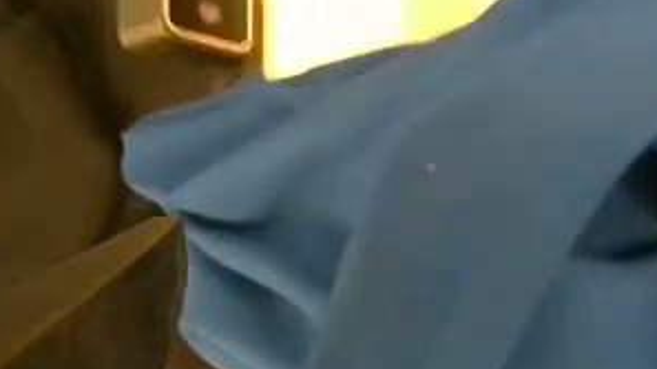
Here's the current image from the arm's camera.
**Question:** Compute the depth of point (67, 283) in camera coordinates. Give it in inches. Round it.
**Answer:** 3 in.

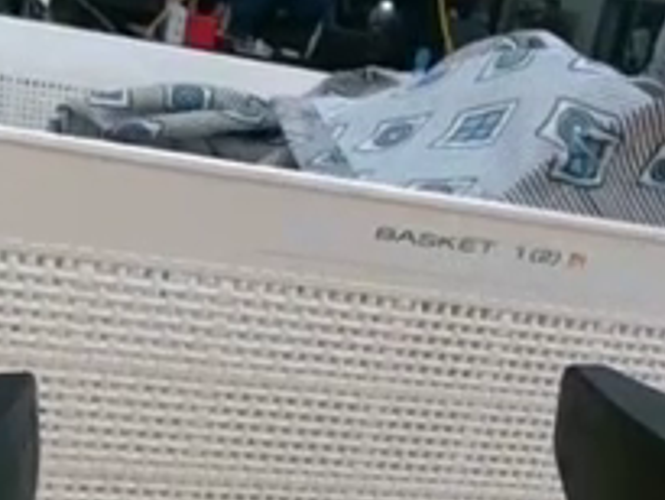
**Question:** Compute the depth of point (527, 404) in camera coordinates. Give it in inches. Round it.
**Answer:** 10 in.

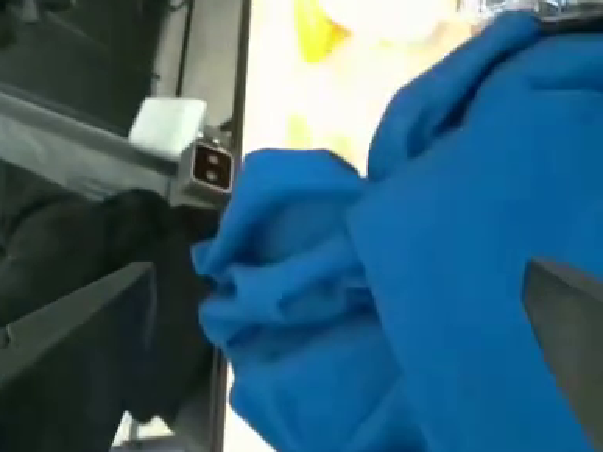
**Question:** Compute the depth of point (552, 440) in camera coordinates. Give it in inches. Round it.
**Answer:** 6 in.

